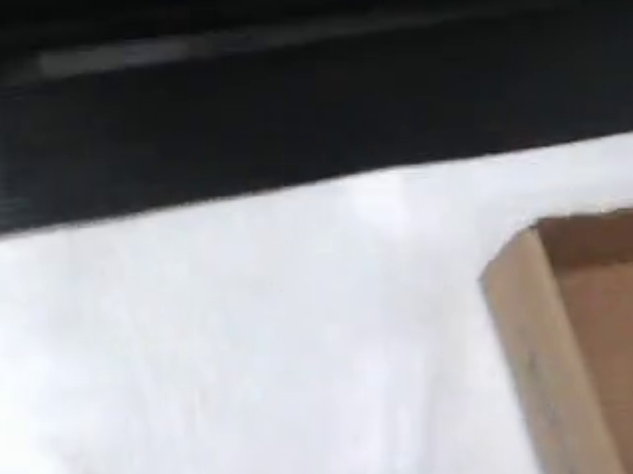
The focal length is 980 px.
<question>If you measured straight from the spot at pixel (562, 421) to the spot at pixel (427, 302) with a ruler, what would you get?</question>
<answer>Close to 64 millimetres.</answer>
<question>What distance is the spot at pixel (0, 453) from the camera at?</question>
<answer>I'd estimate 328 millimetres.</answer>
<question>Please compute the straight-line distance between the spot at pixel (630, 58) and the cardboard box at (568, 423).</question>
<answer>Straight line: 174 millimetres.</answer>
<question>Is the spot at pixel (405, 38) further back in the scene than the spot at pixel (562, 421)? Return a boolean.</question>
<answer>true</answer>
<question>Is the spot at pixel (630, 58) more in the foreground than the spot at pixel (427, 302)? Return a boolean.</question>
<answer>false</answer>
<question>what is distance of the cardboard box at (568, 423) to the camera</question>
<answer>Roughly 354 millimetres from the viewpoint.</answer>
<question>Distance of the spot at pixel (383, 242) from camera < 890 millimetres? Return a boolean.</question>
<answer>true</answer>
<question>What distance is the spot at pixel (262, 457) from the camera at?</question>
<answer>I'd say 344 millimetres.</answer>
